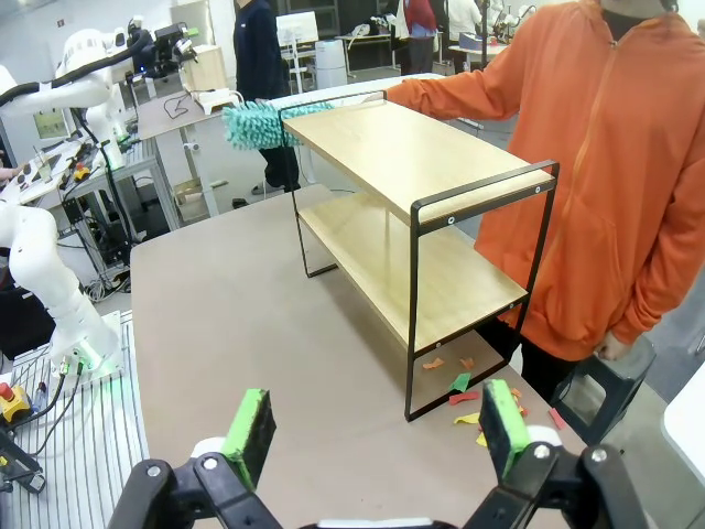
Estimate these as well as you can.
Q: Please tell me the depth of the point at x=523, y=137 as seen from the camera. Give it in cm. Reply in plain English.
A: The distance from the camera to the point at x=523, y=137 is 59.4 centimeters.
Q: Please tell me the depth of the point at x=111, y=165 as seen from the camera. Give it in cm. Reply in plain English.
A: The distance from the camera to the point at x=111, y=165 is 191.3 centimeters.
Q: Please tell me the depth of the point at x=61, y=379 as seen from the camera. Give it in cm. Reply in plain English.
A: The distance from the camera to the point at x=61, y=379 is 74.6 centimeters.
